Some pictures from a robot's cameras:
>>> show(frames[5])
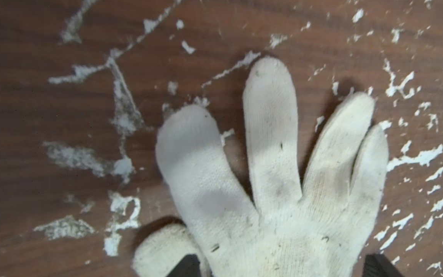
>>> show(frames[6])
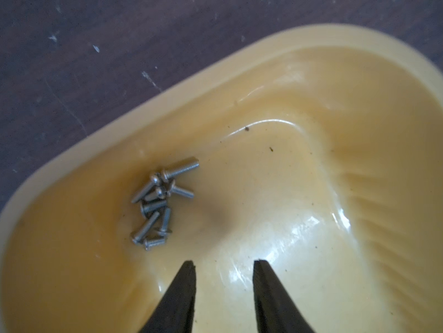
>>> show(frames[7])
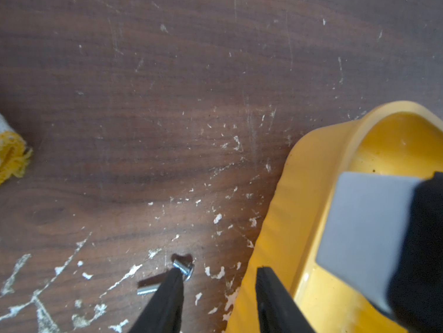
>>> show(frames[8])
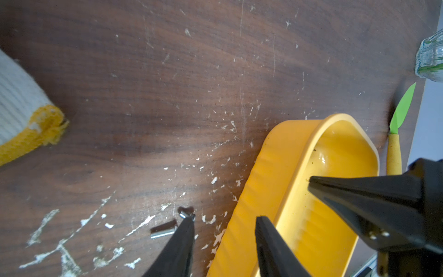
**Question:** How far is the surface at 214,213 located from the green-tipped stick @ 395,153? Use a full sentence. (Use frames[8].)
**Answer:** The direct distance between the surface at 214,213 and the green-tipped stick @ 395,153 works out to 43.3 centimetres.

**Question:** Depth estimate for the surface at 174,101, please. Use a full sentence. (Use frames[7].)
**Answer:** The surface at 174,101 appears at a camera distance of 13.4 centimetres.

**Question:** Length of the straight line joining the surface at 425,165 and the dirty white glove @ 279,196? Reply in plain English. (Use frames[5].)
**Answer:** Straight-line distance, the surface at 425,165 to the dirty white glove @ 279,196: 13.0 centimetres.

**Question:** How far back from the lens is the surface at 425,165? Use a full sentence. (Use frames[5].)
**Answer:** Looking through the camera, the surface at 425,165 is about 17.1 centimetres away.

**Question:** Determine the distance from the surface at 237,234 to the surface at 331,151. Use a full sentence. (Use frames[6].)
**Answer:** The distance of the surface at 237,234 from the surface at 331,151 is about 7.8 centimetres.

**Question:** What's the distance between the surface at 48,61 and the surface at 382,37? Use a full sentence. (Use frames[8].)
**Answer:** The surface at 48,61 and the surface at 382,37 sit about 45.5 centimetres from each other.

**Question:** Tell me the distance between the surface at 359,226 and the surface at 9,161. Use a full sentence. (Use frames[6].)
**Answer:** The distance of the surface at 359,226 from the surface at 9,161 is about 23.3 centimetres.

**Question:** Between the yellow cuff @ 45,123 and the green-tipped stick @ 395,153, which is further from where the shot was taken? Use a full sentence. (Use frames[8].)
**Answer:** Of the green-tipped stick @ 395,153 and the yellow cuff @ 45,123, the camera is farther from the green-tipped stick.

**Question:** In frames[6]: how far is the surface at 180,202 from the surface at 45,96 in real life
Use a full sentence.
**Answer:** The surface at 45,96 and the surface at 180,202 sit about 10.5 centimetres from each other.

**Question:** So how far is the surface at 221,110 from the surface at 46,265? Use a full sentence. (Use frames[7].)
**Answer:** Measured in 3D, the distance from the surface at 221,110 to the surface at 46,265 is 14.7 centimetres.

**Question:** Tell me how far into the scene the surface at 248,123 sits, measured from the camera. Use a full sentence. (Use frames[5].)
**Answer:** The distance between the lens and the surface at 248,123 is 12.3 centimetres.

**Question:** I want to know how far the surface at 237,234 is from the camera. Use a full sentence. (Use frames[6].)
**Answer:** The camera sees the surface at 237,234 at a depth of 12.6 centimetres.

